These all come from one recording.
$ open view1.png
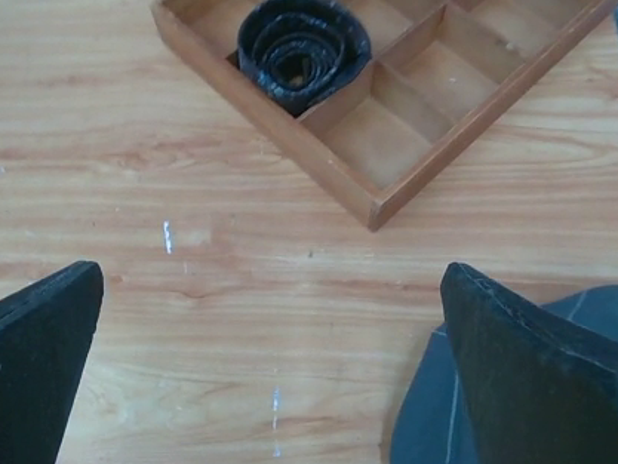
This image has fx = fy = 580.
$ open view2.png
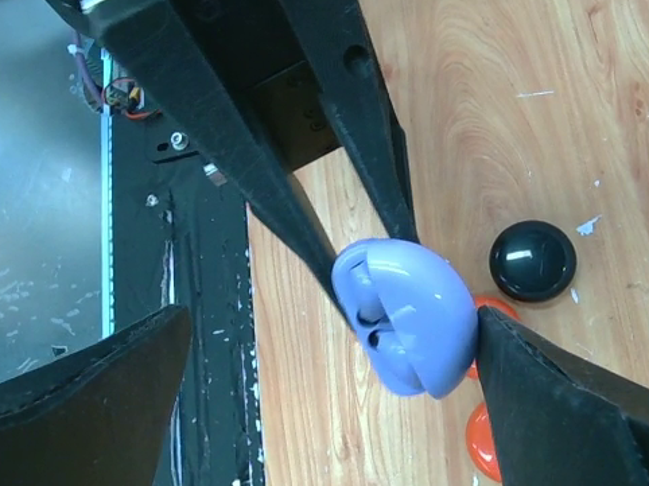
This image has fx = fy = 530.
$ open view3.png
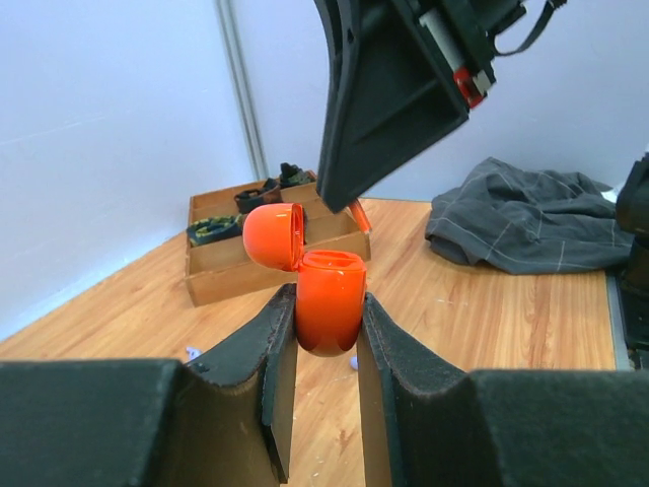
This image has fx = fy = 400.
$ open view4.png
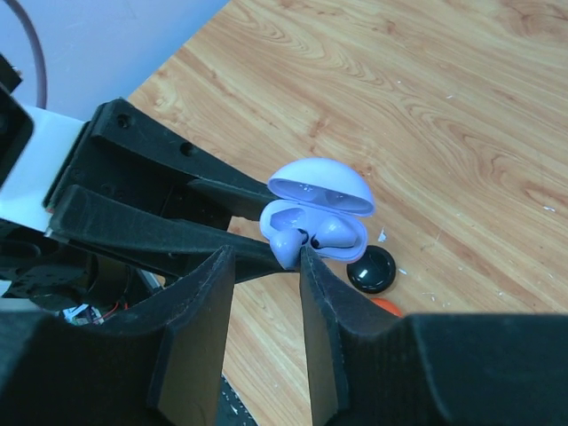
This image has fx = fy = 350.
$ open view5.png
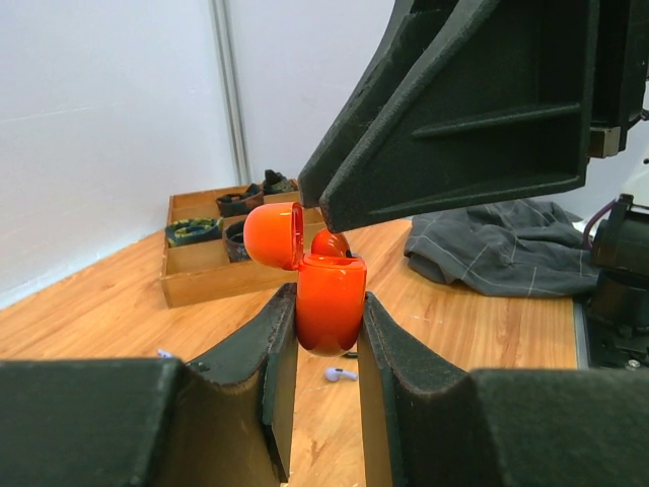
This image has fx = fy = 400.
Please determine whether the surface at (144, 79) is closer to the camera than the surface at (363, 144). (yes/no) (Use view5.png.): No.
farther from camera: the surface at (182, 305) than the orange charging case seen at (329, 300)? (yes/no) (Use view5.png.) Yes.
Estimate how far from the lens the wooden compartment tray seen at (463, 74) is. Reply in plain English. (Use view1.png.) 473 millimeters.
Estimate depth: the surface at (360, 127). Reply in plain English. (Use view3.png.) Depth: 193 millimeters.
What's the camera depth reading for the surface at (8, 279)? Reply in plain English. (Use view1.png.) The camera is 418 millimeters from the surface at (8, 279).
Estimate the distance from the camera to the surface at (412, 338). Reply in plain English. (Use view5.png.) 95 millimeters from the camera.
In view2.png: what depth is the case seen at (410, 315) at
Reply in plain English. I'd estimate 138 millimeters.
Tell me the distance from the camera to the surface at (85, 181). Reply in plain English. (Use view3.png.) The camera is 644 millimeters from the surface at (85, 181).
